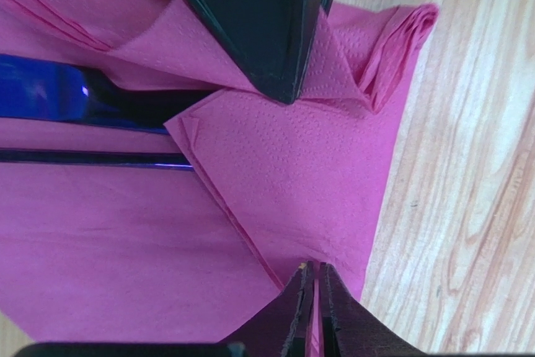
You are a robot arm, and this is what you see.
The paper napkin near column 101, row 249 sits 80 mm from the gripper's fingertips.
